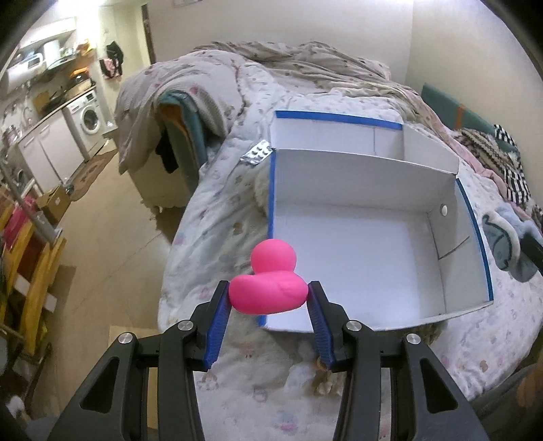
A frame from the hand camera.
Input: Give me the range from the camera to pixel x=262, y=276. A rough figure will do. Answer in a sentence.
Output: Measured from the camera, pixel x=262, y=276 is 10 cm away.
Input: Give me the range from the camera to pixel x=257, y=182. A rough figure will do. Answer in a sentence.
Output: Measured from the camera, pixel x=257, y=182 is 42 cm away.
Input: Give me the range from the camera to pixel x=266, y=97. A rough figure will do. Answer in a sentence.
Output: Measured from the camera, pixel x=266, y=97 is 72 cm away.
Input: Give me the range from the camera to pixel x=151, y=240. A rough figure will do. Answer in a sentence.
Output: Measured from the camera, pixel x=151, y=240 is 99 cm away.
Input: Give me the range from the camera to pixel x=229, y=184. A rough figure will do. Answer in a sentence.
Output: Measured from the camera, pixel x=229, y=184 is 47 cm away.
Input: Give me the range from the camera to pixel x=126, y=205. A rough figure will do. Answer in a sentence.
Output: Measured from the camera, pixel x=126, y=205 is 117 cm away.
